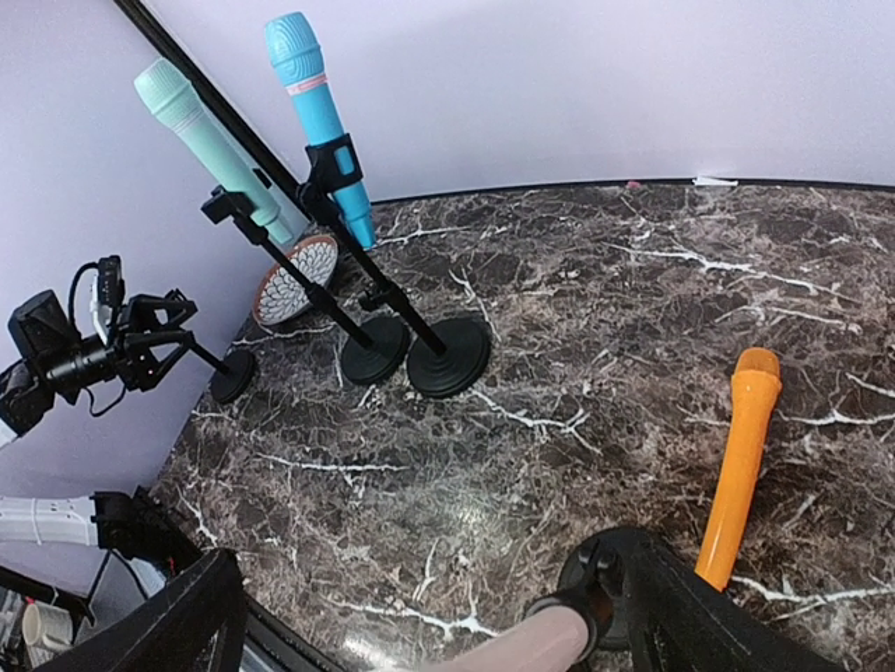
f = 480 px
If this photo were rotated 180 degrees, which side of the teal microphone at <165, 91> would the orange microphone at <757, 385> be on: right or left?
left
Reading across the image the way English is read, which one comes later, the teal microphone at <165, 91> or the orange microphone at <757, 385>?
the orange microphone
